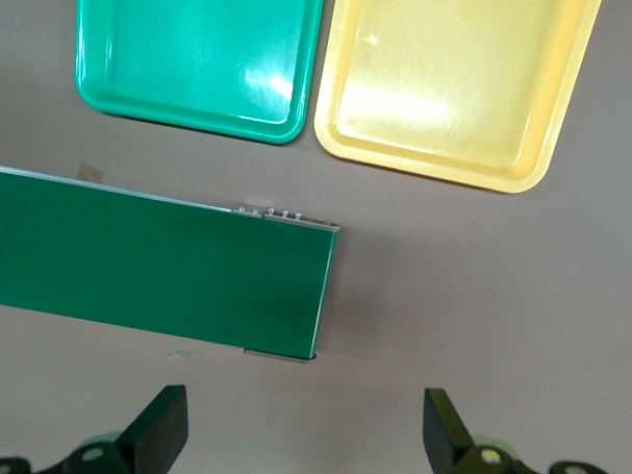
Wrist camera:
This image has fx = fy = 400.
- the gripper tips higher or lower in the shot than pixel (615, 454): higher
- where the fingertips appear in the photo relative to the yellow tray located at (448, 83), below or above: below
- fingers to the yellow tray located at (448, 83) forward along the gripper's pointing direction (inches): 12.3
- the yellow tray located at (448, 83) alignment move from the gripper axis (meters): right: 0.140; up: 0.213
